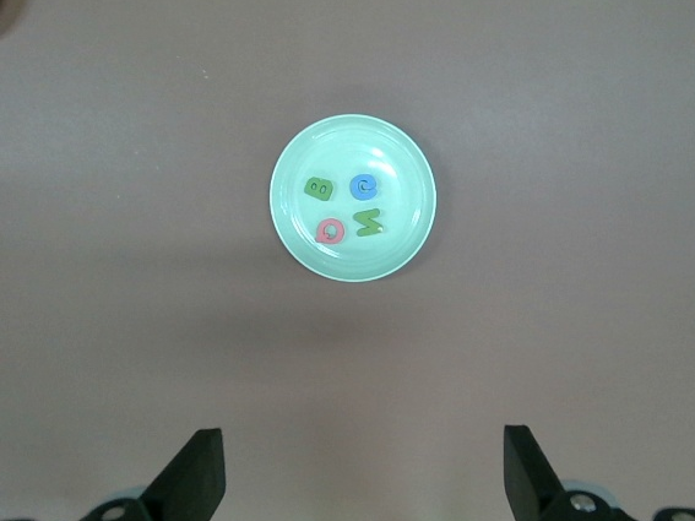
If the end effector travels 80 centimeters straight along where it's pointed, does it stop short of the green letter near (363, 217)?
A) No
B) Yes
Answer:
A) No
If the end effector travels 34 centimeters straight along where it's pointed, does it stop short of the green plate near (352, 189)?
A) Yes
B) No
Answer:
A) Yes
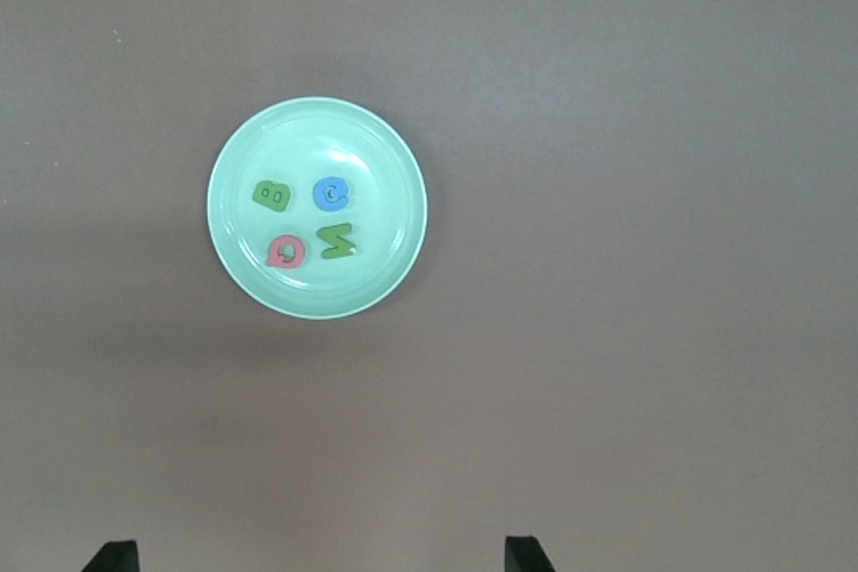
If the end effector travels 70 centimeters straight along where it's pointed, does it stop short of the green plate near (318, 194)?
A) No
B) Yes
Answer:
A) No
